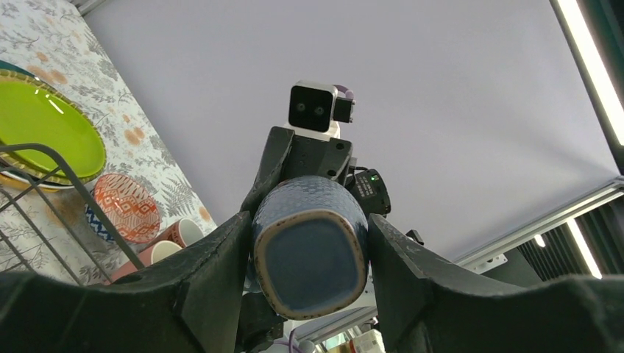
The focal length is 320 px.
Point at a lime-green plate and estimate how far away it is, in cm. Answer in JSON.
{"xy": [42, 118], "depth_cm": 43.8}
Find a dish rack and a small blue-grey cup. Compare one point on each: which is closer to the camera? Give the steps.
Dish rack: pixel (9, 148), depth ≈ 28.8 cm
Small blue-grey cup: pixel (308, 254), depth ≈ 12.4 cm
Comparison: 12.4 < 28.8
Closer: small blue-grey cup
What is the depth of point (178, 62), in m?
0.780
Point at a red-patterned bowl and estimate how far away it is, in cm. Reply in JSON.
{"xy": [124, 200], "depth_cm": 51.3}
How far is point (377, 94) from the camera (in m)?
0.772
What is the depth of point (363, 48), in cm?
75.9
